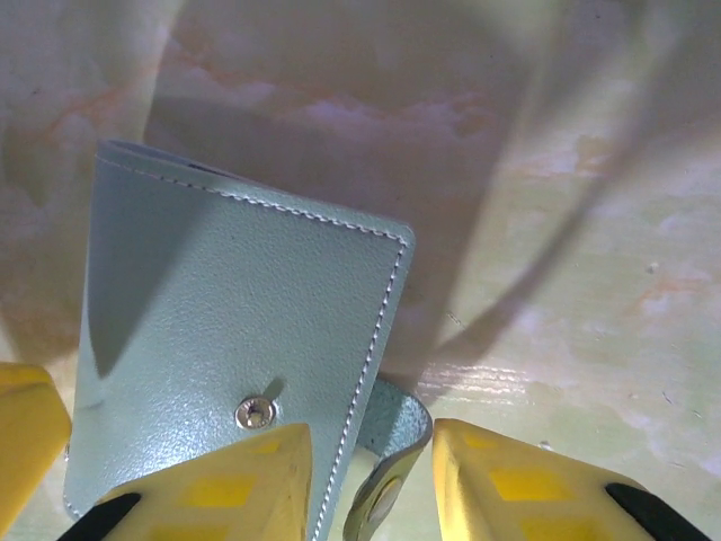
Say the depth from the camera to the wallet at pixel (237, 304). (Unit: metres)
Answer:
Depth: 0.097 m.
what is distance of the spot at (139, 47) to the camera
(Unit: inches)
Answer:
Somewhere near 4.1 in.
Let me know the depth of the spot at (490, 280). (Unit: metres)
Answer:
About 0.111 m from the camera.
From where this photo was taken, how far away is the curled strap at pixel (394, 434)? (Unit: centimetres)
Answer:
That's 11.6 cm.
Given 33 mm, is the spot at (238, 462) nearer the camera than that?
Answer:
No.
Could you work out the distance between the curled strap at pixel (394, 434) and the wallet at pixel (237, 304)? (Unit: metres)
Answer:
Roughly 0.054 m.
